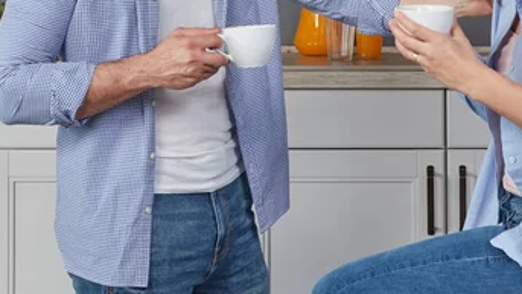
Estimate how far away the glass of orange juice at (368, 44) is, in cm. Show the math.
Edges: (368, 34), (368, 60)
Actual size: about 7.3 cm
Size in the image = 60 - 34 = 26 px
Focal length: about 1210 px
Distance = focal length * actual size / size in the image = 1210 * 7.3 / 26 = 339.7 cm
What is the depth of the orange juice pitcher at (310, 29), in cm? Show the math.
Edges: (308, 9), (308, 56)
Actual size: about 13.1 cm
Size in the image = 56 - 9 = 47 px
Distance = focal length * actual size / size in the image = 1210 * 13.1 / 47 = 337.3 cm
